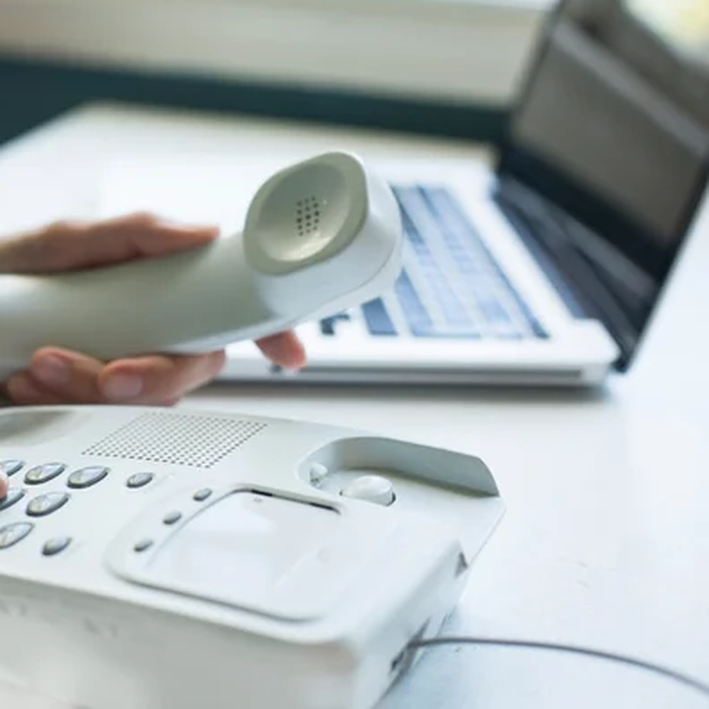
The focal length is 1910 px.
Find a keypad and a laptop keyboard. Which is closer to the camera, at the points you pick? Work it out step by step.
Keypad: at (15, 496), depth ≈ 71.2 cm
Laptop keyboard: at (444, 280), depth ≈ 98.3 cm
Depths: 71.2 < 98.3
Closer to the camera: keypad
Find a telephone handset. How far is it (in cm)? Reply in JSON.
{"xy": [170, 298], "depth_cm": 81.3}
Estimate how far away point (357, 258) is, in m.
0.739
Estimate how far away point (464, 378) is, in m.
0.906
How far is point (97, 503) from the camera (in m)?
0.697
